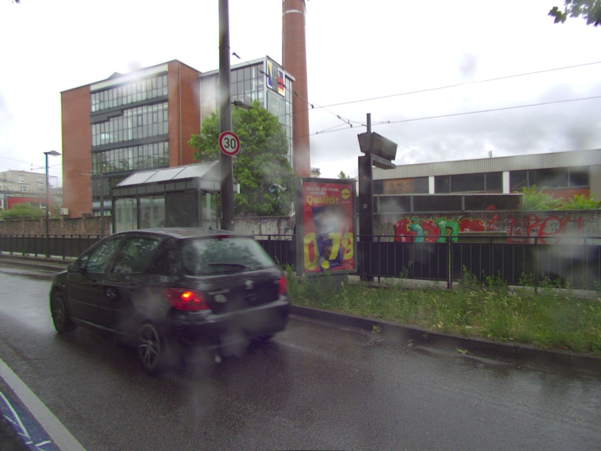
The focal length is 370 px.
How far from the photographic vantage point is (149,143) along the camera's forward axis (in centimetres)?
3968

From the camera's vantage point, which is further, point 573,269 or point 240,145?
point 240,145

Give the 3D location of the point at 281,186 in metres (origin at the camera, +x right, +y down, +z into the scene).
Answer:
(-1.67, -3.41, 34.10)

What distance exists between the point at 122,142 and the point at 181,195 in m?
35.8

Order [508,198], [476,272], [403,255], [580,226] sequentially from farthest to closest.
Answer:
1. [508,198]
2. [580,226]
3. [403,255]
4. [476,272]

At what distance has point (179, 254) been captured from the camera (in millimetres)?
4237

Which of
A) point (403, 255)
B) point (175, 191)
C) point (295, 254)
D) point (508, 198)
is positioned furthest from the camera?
point (508, 198)

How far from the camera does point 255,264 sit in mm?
3971

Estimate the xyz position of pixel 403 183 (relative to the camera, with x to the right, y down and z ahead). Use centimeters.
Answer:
(656, -255, 2358)

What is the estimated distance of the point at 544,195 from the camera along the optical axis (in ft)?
53.8

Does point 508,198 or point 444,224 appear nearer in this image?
point 444,224

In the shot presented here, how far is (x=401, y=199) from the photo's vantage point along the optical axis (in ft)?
64.4

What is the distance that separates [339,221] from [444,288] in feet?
7.73

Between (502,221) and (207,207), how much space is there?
39.9ft

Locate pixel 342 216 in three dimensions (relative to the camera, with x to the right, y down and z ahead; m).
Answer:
(0.85, -0.18, 7.47)

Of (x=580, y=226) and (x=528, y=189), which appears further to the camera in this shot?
(x=528, y=189)

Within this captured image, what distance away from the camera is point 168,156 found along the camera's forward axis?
3880cm

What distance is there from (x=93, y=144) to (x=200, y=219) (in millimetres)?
40942

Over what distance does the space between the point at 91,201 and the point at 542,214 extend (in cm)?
4515

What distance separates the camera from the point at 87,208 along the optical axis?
44636mm

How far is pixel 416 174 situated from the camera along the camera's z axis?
23.1 meters

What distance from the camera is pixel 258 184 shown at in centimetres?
3277

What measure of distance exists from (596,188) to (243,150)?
19.3m
